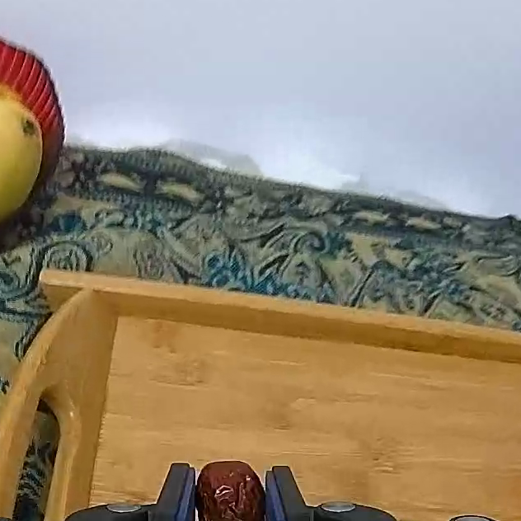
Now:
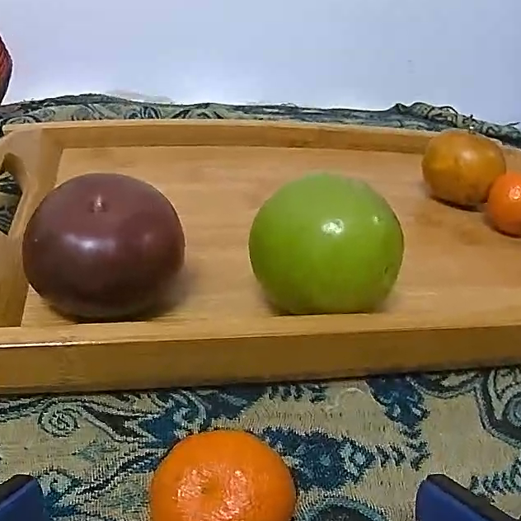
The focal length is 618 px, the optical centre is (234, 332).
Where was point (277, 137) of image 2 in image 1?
[392, 337]
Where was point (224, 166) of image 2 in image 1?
[324, 394]
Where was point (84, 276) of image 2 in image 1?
out of view
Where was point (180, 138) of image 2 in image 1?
[272, 325]
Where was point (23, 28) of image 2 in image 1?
[87, 44]
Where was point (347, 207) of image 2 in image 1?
out of view
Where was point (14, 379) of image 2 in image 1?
out of view
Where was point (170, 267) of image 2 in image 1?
out of view
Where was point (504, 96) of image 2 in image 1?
out of view
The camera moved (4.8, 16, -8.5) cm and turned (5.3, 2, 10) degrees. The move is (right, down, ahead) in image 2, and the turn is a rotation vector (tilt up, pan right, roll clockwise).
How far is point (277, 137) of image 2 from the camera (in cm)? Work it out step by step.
Same point in image 1: (392, 337)
Lens distortion: too large to triangulate
Depth by eye ≈ 42.6 cm
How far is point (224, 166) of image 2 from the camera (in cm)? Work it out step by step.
Same point in image 1: (324, 394)
Lens distortion: small
Corrected for the turn = (324, 394) rotated by (-5.3, -2, -10) degrees = (318, 437)
Parallax in y = 437 − 166 = 271 px
Pixels from centre = 437 − 332 = 105 px
Depth = (focal length × move down − pixels from centre × move ahead) ÷ parallax = (618 × 16 − 105 × (-8.5)) ÷ 271 = (9888 − (-892.5)) ÷ 271 = 10780.5 ÷ 271 = 39.8 cm
